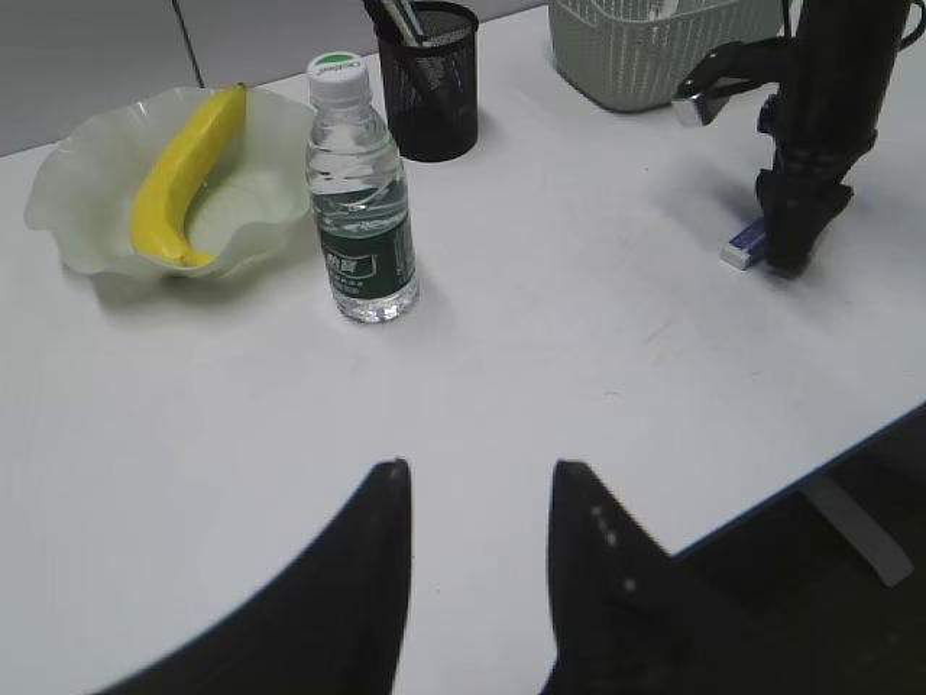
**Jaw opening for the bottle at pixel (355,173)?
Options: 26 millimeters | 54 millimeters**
54 millimeters

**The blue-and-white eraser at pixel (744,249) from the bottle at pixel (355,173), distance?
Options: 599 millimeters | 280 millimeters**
280 millimeters

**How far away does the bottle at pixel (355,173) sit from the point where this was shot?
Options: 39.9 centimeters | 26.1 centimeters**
39.9 centimeters

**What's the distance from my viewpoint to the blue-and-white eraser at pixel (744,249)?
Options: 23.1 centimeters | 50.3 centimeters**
50.3 centimeters

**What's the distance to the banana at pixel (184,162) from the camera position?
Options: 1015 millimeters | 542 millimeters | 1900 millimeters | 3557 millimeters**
542 millimeters

